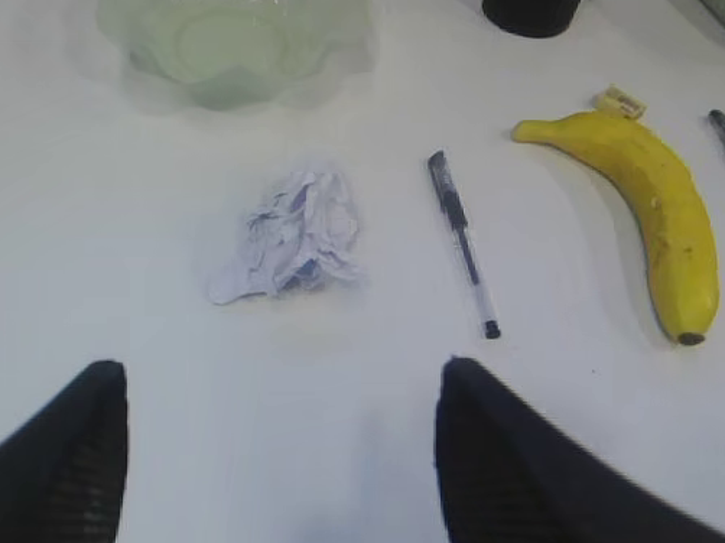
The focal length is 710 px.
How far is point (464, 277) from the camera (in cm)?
45.4
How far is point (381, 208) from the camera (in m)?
0.486
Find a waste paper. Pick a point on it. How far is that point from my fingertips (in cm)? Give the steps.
Where the fingertips would meet: at (282, 410), depth ≈ 12.0 cm
Waste paper: at (289, 236), depth ≈ 43.1 cm
Forward = object depth - fingertip depth = 43.1 - 12.0 = 31.1 cm
Right of the fingertips ≈ 1.0 cm
Down from the fingertips ≈ -2.4 cm
Straight-line distance = sqrt(forward^2 + right^2 + down^2) = sqrt(31.1^2 + 1.0^2 + (-2.4)^2) = 31.2 cm
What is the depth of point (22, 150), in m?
0.503
